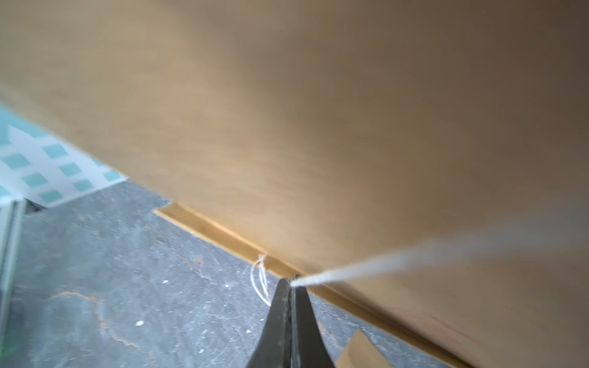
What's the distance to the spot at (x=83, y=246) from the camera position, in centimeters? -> 39.3 centimeters or so.
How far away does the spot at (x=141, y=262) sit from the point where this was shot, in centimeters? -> 37.7 centimeters.
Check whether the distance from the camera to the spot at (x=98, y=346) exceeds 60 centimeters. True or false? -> false
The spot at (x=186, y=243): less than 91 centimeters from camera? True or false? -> true
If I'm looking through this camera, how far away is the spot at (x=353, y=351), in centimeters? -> It's roughly 30.6 centimeters from the lens.
